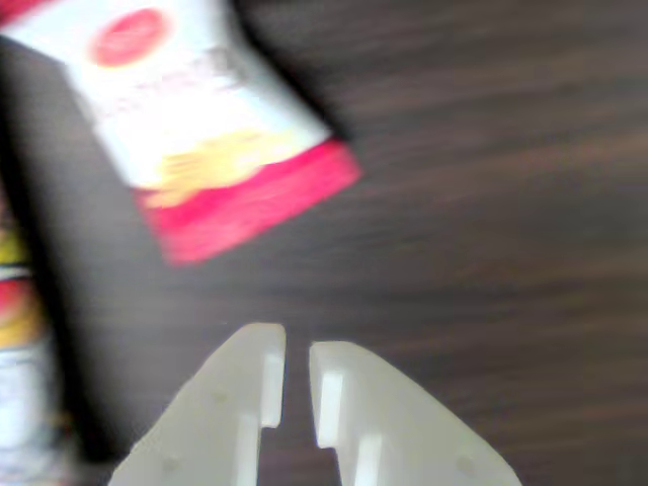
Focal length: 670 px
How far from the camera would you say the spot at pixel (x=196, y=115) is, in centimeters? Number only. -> 19.8
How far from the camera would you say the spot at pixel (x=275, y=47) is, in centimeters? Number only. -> 20.9
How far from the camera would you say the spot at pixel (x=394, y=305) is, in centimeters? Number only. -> 24.6
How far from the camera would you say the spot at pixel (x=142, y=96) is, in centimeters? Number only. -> 19.5
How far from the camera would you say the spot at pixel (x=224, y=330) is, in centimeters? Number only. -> 24.9
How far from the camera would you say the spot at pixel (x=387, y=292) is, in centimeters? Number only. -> 24.4
